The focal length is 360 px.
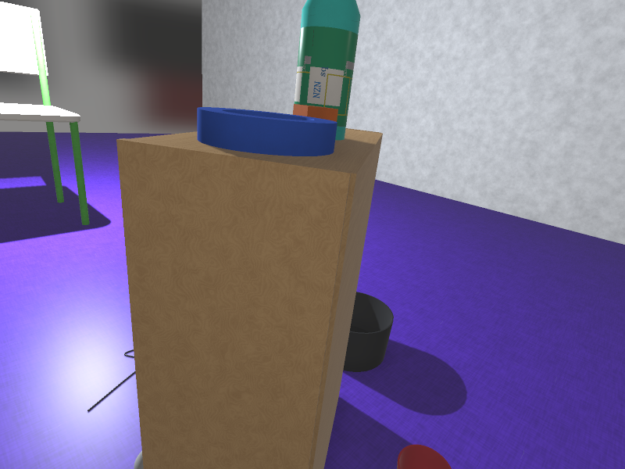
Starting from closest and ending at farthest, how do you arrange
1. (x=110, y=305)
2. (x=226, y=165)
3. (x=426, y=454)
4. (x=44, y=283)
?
1. (x=226, y=165)
2. (x=426, y=454)
3. (x=110, y=305)
4. (x=44, y=283)

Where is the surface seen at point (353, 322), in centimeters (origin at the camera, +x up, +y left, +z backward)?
(-25.8, -12.0, -105.5)

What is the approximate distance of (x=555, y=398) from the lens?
872mm

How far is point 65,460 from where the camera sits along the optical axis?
60.8 cm

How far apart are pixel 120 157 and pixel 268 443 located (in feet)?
0.837

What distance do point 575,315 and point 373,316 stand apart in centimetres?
80.0

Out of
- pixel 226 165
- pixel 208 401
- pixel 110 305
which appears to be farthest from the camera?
pixel 110 305

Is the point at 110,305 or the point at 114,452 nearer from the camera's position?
the point at 114,452

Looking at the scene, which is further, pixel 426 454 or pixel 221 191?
pixel 426 454

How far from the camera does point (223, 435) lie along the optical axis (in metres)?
0.314

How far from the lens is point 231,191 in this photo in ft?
0.780

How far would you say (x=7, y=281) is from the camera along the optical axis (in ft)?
3.588

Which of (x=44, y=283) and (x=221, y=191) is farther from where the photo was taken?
(x=44, y=283)

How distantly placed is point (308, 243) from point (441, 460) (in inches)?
20.43

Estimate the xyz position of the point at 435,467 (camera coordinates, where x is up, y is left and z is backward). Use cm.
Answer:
(-36.9, -19.5, -57.2)

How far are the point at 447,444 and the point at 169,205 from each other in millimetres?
739

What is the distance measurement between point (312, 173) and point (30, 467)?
0.726m

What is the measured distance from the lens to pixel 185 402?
311mm

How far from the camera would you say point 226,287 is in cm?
26.3

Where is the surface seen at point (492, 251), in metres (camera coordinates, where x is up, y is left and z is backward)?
(-0.084, -0.904, -1.806)

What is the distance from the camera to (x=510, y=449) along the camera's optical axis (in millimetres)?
723

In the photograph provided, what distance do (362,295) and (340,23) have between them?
776 millimetres

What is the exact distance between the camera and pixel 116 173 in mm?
2488
